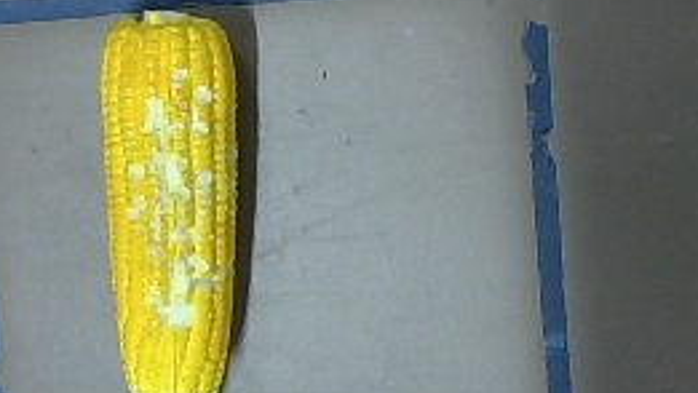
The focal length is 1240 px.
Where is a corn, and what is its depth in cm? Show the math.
Position in the image: (169, 159)
Edges: (110, 240), (234, 240)
Apparent size = 234 - 110 = 124 px
Physical size ~ 4.6 cm
Distance from the camera = focal length * physical size / apparent size = 1240 * 4.6 / 124 = 46.0 cm
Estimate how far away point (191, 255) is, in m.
0.467
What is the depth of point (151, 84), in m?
0.456
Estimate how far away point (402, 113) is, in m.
0.502
